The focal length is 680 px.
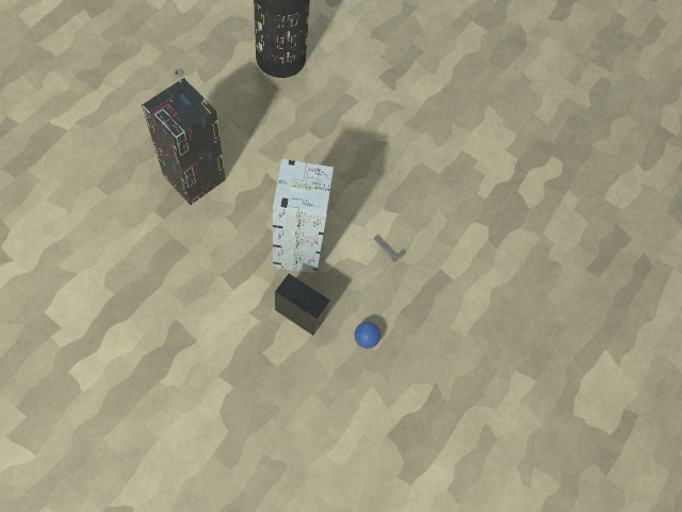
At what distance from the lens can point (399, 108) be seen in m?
1.186

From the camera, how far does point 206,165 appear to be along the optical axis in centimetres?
101.8

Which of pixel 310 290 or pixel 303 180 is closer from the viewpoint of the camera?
pixel 303 180

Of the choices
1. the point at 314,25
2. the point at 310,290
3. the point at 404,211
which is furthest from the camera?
the point at 314,25

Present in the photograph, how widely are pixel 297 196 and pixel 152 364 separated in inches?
13.24

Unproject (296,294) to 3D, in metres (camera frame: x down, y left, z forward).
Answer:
(0.054, 0.062, 0.949)

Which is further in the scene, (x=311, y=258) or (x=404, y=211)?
(x=404, y=211)

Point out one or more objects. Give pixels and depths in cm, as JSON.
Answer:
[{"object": "ball", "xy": [367, 335], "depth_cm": 98.6}, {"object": "box", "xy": [185, 140], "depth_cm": 92.1}]

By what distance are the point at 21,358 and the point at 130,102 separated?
1.462 ft

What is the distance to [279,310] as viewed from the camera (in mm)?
1015

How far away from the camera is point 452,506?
94.5 centimetres

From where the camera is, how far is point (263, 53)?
1.142 m

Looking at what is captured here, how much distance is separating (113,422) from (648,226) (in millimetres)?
906

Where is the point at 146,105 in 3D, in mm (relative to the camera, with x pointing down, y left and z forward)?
(-201, 259, 913)

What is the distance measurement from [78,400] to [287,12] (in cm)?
64.4

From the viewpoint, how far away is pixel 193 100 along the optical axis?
0.922 meters

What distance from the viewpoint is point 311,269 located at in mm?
1039

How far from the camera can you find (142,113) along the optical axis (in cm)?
113.4
